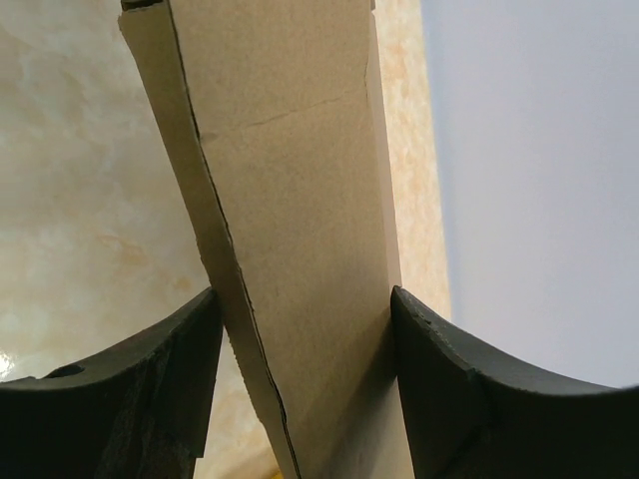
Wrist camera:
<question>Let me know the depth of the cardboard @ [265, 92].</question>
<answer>98 millimetres.</answer>
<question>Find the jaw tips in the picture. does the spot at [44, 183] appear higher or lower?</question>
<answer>Higher.</answer>
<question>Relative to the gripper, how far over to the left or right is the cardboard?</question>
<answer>10 millimetres left.</answer>
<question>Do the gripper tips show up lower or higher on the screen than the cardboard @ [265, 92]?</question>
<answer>Lower.</answer>
